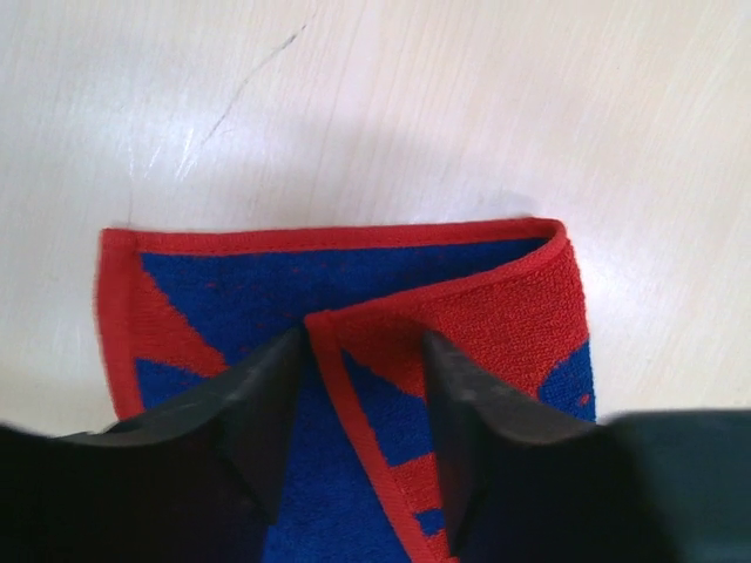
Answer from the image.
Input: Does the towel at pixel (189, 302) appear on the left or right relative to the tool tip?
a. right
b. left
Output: b. left
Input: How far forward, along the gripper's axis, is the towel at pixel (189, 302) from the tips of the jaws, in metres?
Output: 0.005 metres.
